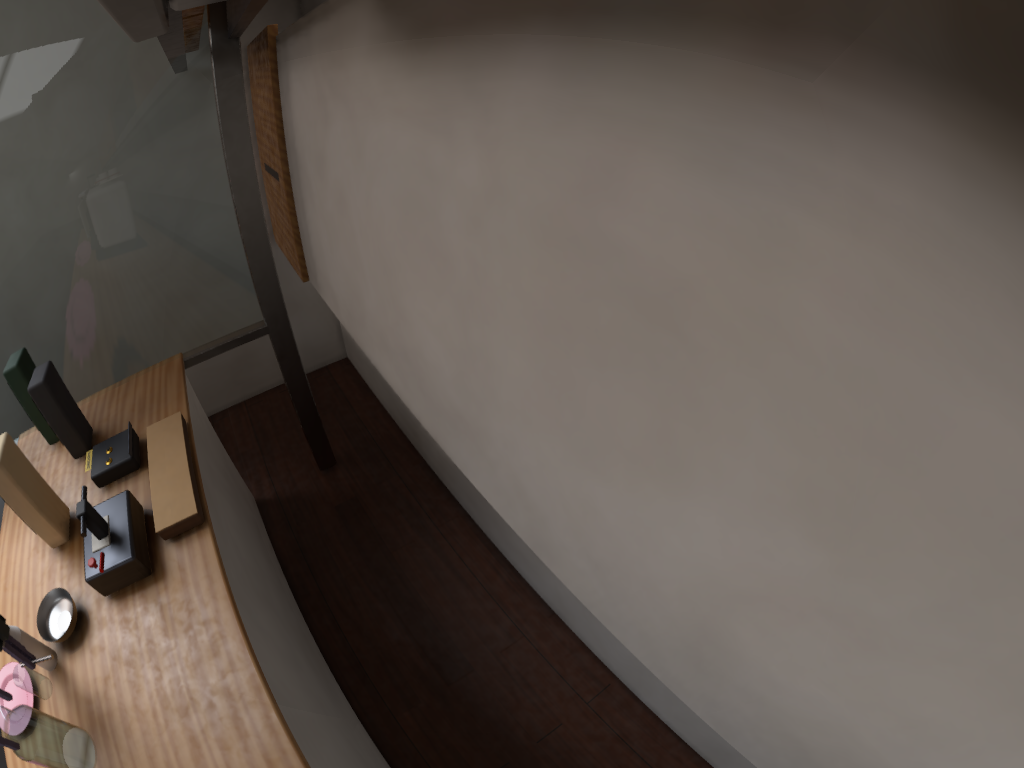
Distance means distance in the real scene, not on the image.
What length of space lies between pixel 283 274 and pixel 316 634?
73.59 inches

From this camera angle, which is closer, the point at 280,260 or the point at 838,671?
the point at 838,671

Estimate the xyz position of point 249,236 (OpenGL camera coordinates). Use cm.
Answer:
(-91.3, 51.3, -130.5)

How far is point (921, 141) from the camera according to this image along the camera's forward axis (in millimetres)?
157

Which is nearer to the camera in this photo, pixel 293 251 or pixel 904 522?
pixel 904 522

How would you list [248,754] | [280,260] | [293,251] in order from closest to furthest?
[248,754] < [293,251] < [280,260]

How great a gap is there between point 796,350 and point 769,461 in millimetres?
111

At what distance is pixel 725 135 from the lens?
10.61 inches

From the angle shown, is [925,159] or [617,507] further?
[617,507]

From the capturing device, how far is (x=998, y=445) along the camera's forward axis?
0.553 feet

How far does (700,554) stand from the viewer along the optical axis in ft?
1.53

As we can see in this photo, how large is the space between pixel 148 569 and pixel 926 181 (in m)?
1.34

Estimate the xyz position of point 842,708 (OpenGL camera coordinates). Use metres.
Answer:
(0.400, -0.393, -0.329)

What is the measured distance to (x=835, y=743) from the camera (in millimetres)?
342

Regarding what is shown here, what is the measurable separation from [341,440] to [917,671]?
2.43 meters

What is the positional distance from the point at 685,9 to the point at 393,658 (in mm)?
1889

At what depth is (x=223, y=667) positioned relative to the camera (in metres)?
0.62

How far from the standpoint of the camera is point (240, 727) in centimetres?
53.7

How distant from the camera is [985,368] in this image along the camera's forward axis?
0.17 meters

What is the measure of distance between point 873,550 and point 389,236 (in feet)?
2.99

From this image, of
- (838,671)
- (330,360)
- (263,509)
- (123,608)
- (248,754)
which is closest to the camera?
(838,671)

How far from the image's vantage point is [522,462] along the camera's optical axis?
0.75 m

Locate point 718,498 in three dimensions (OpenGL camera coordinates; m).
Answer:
(0.214, -0.119, -0.417)
